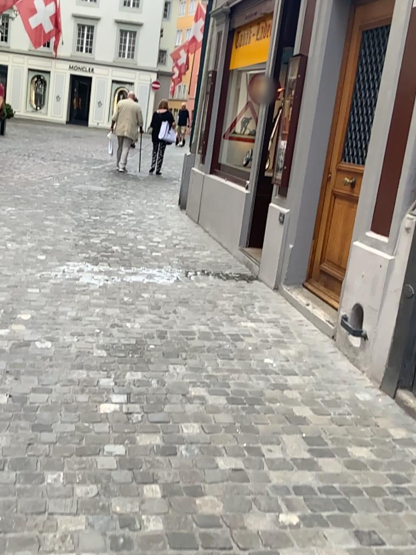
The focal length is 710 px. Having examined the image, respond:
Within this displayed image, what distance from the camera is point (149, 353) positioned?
4.07 metres

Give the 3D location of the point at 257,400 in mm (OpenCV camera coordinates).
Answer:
(246, 613, 3586)

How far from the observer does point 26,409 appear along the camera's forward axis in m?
3.17

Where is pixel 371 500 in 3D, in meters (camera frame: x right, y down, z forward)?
(0.62, 0.85, 2.74)

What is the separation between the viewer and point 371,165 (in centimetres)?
417

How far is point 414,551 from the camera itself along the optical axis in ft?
8.00

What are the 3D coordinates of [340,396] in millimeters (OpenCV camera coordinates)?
(697, 625, 3775)

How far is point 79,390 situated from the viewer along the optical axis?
3.46m

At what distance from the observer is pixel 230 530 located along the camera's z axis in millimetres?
2438

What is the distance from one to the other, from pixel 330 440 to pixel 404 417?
0.55 meters

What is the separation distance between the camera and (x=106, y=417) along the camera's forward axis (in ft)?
10.5

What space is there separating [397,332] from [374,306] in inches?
11.4

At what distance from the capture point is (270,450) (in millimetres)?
3059

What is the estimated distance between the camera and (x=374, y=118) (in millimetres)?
4176
